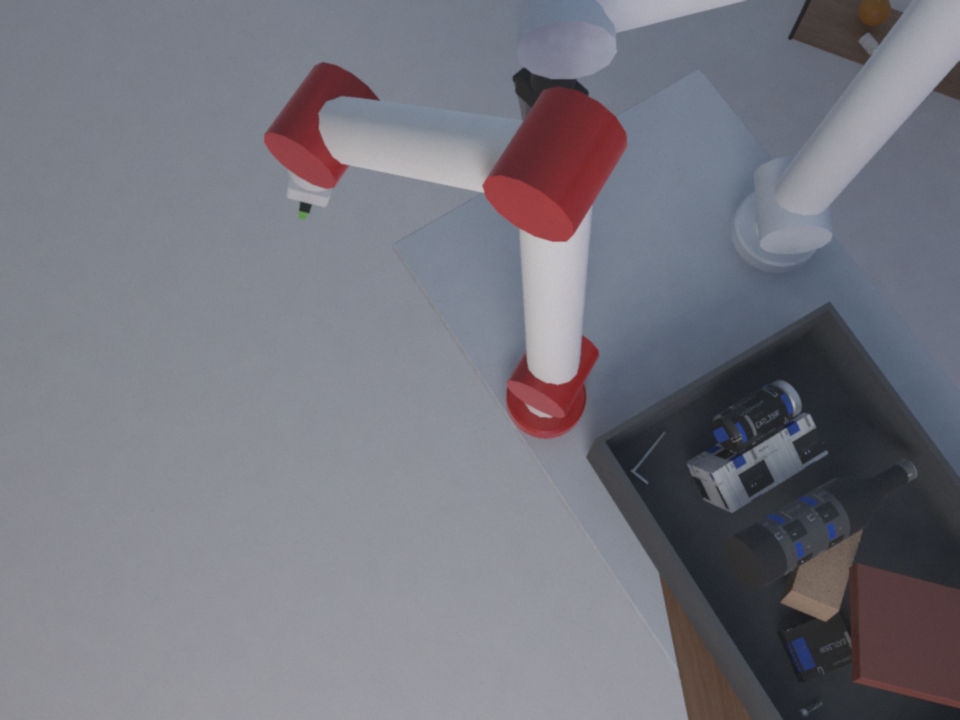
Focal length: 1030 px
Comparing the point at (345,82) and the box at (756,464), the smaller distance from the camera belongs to the point at (345,82).
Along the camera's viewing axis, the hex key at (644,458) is 1.53 metres out.
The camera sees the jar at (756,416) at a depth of 1.41 metres.
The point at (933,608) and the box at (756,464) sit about 0.29 metres from each other.
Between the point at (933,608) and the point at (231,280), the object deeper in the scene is the point at (231,280).
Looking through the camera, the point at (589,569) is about 2.30 metres away.
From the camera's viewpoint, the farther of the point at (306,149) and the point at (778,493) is the point at (778,493).
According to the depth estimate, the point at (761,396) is 1.43 metres from the camera.
